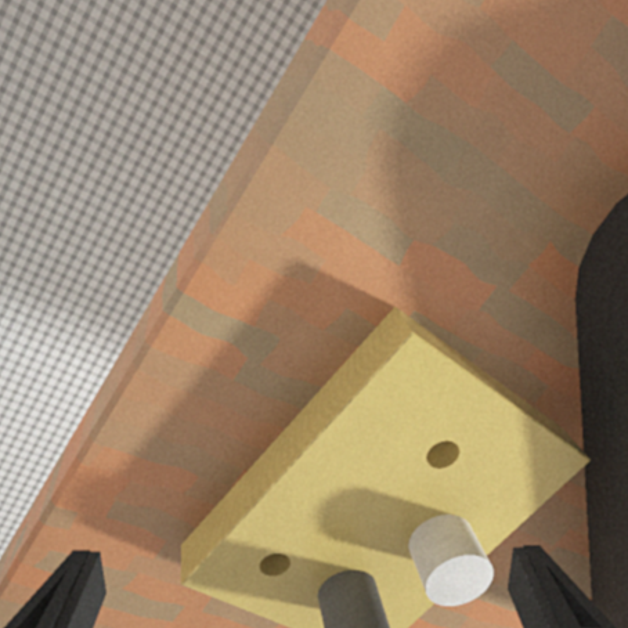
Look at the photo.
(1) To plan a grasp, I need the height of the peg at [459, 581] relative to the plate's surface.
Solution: 0.016 m
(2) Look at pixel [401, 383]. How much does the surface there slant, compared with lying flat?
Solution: 0 deg
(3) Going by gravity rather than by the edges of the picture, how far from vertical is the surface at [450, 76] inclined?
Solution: 90 deg
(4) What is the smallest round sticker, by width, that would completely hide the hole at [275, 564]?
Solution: 0.010 m
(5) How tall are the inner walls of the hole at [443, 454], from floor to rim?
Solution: 0.008 m
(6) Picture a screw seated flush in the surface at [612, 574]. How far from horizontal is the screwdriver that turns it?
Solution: 0 deg
